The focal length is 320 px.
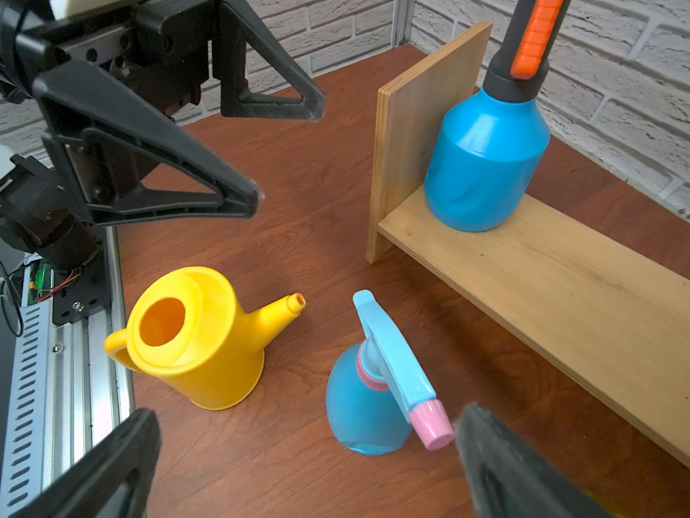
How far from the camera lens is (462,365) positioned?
369mm

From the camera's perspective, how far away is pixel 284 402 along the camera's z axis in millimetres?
346

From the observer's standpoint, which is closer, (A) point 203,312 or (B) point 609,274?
(A) point 203,312

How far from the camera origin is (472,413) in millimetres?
96

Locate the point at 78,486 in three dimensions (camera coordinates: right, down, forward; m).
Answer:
(-0.056, 0.044, 0.063)

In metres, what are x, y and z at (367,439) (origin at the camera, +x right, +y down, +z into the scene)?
(0.018, 0.144, 0.287)

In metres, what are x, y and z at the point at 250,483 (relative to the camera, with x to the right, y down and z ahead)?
(-0.092, 0.200, 0.307)

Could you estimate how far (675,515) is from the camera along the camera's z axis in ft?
1.001

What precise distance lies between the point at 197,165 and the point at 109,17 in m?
0.084

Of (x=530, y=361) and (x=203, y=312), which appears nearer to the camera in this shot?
(x=203, y=312)

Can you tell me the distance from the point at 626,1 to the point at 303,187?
485 mm

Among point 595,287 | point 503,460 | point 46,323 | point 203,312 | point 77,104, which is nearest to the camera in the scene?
point 503,460

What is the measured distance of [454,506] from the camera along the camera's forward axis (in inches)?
11.97

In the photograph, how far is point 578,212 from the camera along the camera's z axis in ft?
1.573

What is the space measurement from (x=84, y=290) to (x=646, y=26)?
0.803 meters

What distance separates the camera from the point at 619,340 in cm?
30.5

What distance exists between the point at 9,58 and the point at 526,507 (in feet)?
0.849

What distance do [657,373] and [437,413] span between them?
0.261 metres

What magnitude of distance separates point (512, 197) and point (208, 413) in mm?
377

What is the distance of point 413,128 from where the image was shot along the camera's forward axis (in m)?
0.312

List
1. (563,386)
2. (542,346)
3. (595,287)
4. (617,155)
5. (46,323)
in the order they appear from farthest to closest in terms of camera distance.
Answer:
(617,155) > (46,323) > (563,386) > (595,287) > (542,346)

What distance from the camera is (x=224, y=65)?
19.2cm

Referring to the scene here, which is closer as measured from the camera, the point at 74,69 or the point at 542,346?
the point at 74,69
